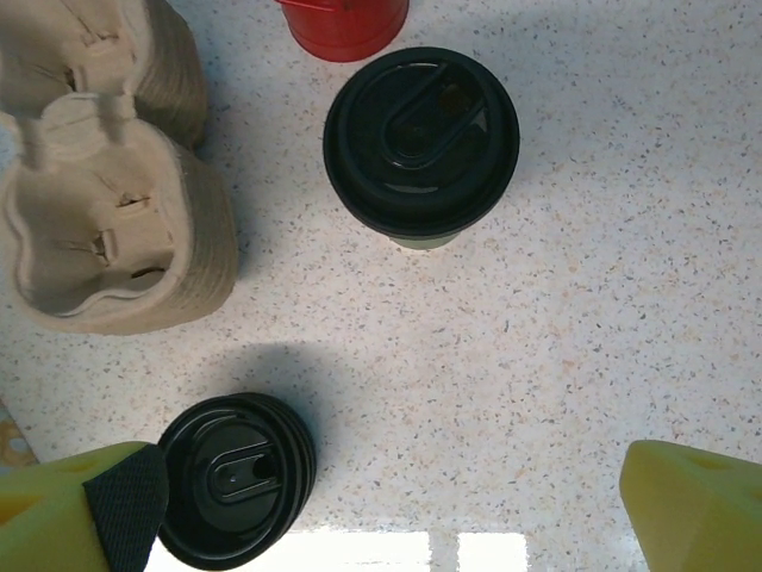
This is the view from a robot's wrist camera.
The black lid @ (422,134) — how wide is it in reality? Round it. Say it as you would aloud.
Nine centimetres.

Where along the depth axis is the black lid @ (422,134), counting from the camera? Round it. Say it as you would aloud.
Twenty centimetres.

